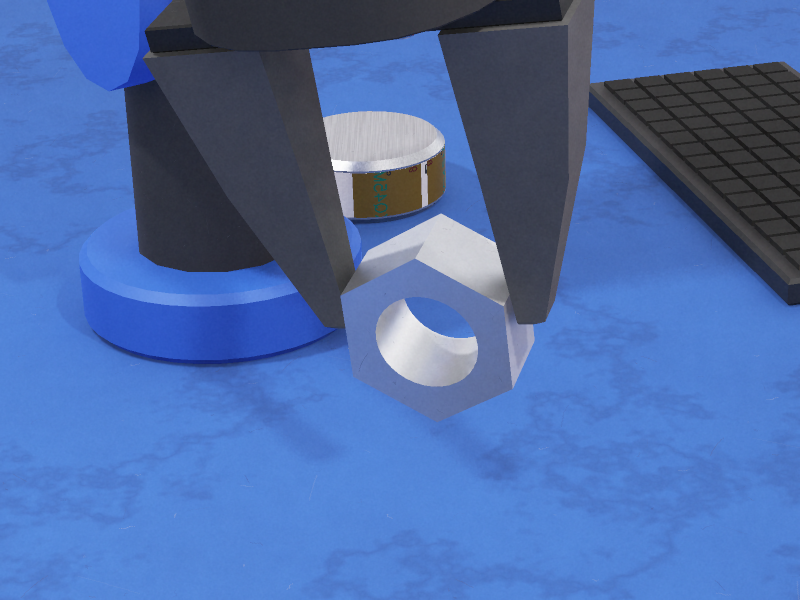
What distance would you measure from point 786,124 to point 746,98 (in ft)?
0.161

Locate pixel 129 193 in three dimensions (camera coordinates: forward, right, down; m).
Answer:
(1.131, -0.149, -0.059)

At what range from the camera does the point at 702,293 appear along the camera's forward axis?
38.96 inches

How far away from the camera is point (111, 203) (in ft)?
3.668

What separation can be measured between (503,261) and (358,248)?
1.717ft

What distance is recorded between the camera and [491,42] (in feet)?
1.364

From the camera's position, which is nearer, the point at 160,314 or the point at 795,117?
the point at 160,314

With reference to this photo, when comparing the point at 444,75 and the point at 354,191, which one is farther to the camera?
the point at 444,75

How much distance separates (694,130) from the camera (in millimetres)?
1144

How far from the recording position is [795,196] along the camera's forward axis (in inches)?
41.42

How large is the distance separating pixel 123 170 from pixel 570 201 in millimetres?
745

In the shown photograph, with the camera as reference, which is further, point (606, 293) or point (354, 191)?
point (354, 191)

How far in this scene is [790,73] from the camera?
4.023 ft

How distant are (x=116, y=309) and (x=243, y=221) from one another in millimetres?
71

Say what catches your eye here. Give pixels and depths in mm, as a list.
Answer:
- nut (418, 351): 481 mm

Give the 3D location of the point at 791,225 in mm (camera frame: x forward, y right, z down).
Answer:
(1018, 194, -37)

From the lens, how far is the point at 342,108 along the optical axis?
1245 millimetres

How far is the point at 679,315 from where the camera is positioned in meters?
0.968
